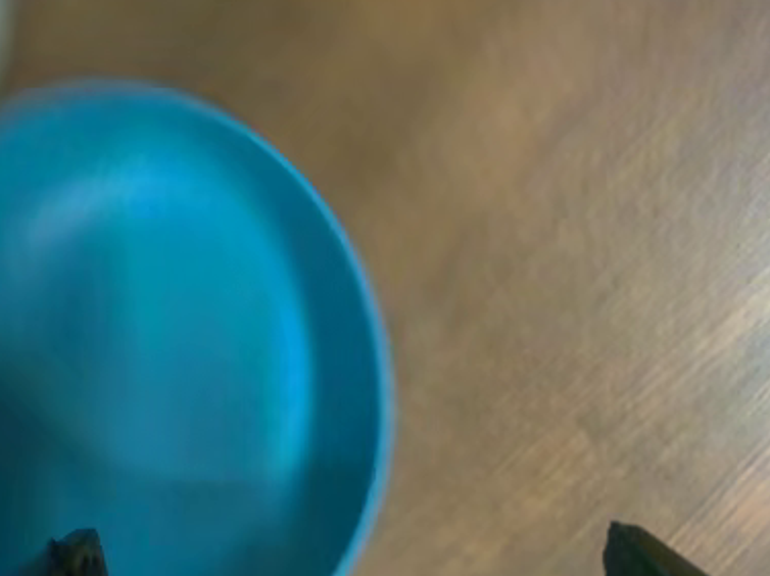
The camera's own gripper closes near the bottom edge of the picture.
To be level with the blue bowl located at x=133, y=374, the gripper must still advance 6.3 in.
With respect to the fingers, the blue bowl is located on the left.
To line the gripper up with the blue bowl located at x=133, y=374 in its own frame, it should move 3.3 in to the left and 2.3 in down.
